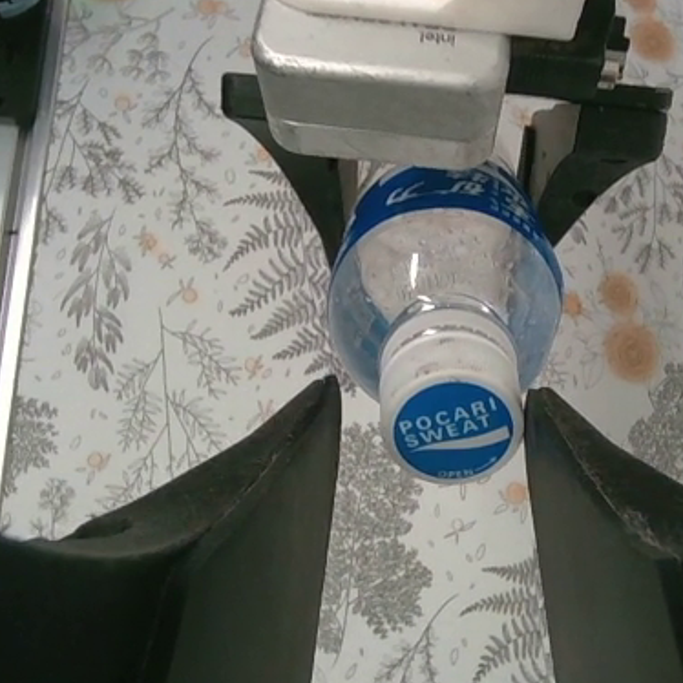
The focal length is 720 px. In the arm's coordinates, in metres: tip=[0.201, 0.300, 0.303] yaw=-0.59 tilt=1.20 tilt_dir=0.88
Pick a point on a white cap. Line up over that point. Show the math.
White cap: pixel (450, 389)
Spot straight below the gripper: (431, 401)
Offset right in the picture: about 0.002 m
Offset up in the picture: about 0.000 m
Picture right, in the arm's axes = (cos(yaw), sin(yaw)) = (cos(-0.59), sin(-0.59)) = (0.831, -0.556)
Picture up, in the arm's axes = (-sin(yaw), cos(yaw)) = (0.556, 0.831)
Move = offset right * picture right + offset up * picture up = 0.002 * (0.831, -0.556) + 0.000 * (0.556, 0.831) = (0.002, -0.001) m
Target = tip + move = (0.201, 0.300) + (0.002, -0.001) = (0.203, 0.299) m
Length of the move = sqrt(0.002^2 + (-0.001)^2) = 0.002 m
Lined up before the move (within 0.02 m)? 0.002 < 0.02, so yes
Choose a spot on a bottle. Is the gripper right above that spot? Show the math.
Bottle: pixel (446, 280)
Spot straight below the gripper: (431, 401)
Offset right in the picture: about 0.006 m
Offset up in the picture: about 0.031 m
Picture right, in the arm's axes = (cos(yaw), sin(yaw)) = (cos(-0.59), sin(-0.59)) = (0.831, -0.556)
Picture up, in the arm's axes = (-sin(yaw), cos(yaw)) = (0.556, 0.831)
Move = offset right * picture right + offset up * picture up = 0.006 * (0.831, -0.556) + 0.031 * (0.556, 0.831) = (0.022, 0.022) m
Target = tip + move = (0.201, 0.300) + (0.022, 0.022) = (0.223, 0.322) m
Length of the move = sqrt(0.022^2 + 0.022^2) = 0.031 m
Lined up (within 0.02 m)? 0.031 >= 0.02, so no
